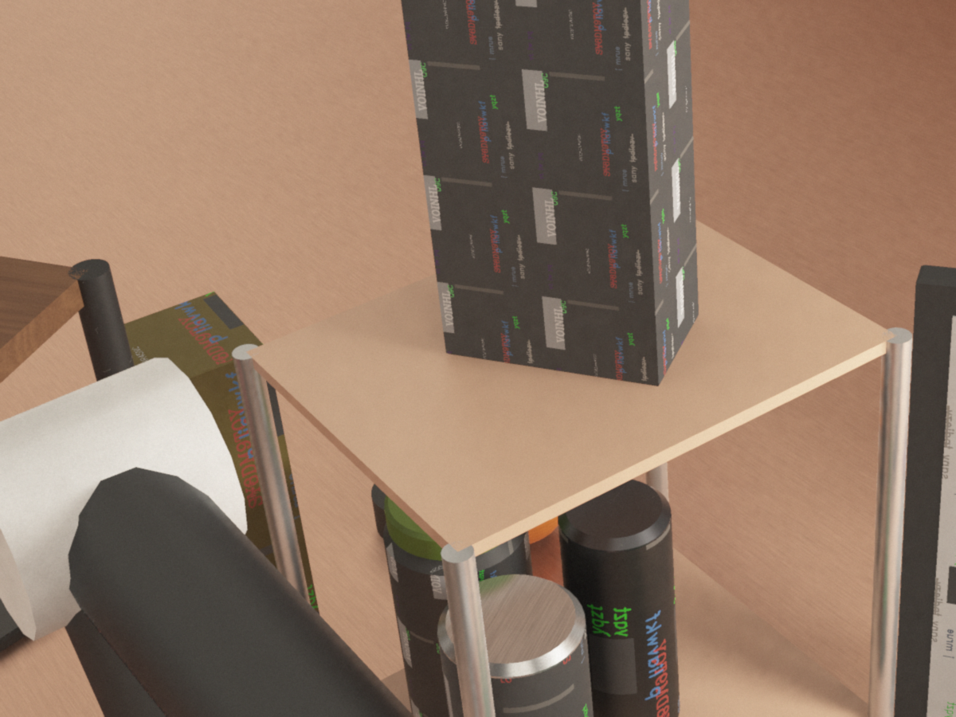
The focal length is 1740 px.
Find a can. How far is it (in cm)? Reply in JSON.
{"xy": [625, 598], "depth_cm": 80.6}
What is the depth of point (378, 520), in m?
1.023
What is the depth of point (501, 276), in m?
0.727
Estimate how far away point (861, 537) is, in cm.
98.8
